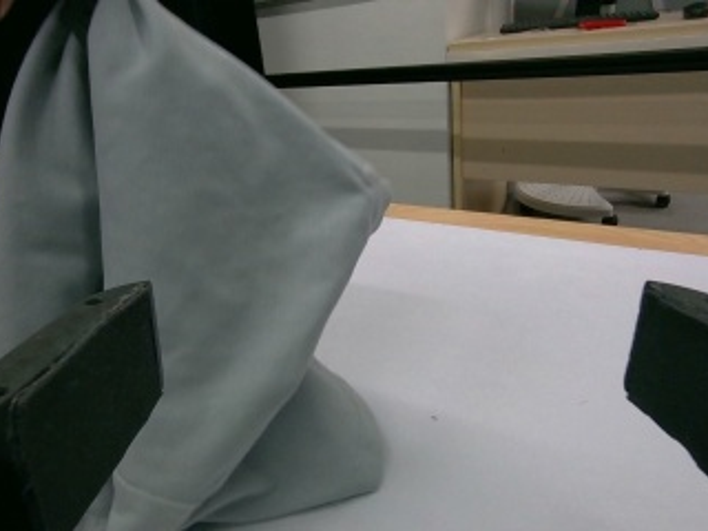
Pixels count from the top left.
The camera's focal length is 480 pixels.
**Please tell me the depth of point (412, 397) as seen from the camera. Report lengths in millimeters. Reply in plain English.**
Measured from the camera, point (412, 397) is 296mm away.

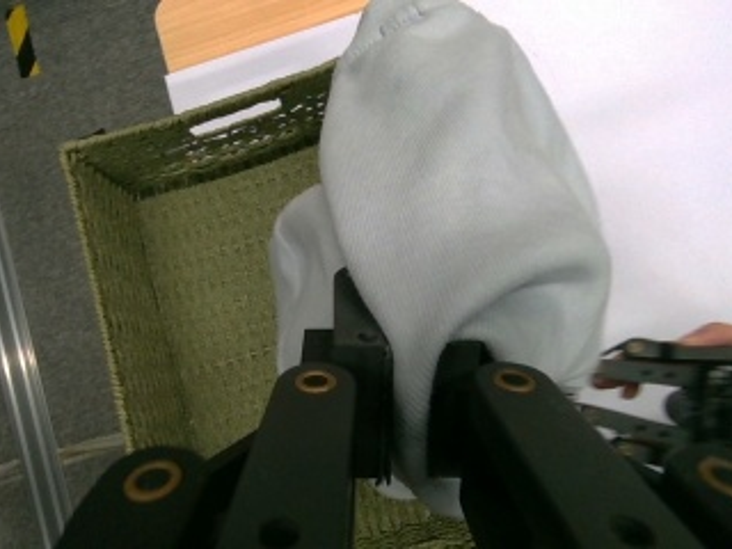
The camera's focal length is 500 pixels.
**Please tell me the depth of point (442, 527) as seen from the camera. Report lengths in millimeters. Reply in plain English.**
Measured from the camera, point (442, 527) is 410mm away.

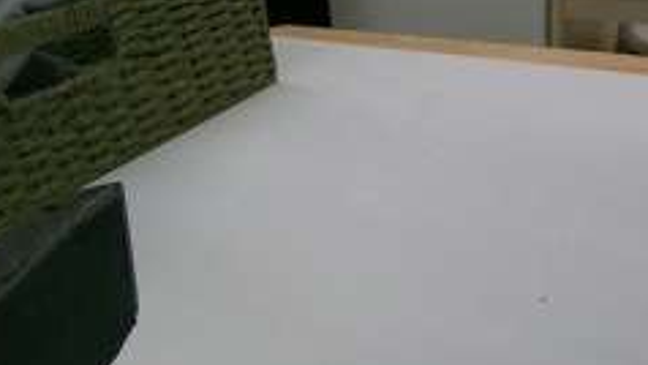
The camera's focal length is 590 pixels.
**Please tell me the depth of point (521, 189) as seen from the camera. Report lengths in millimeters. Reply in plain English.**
Measured from the camera, point (521, 189) is 335mm away.

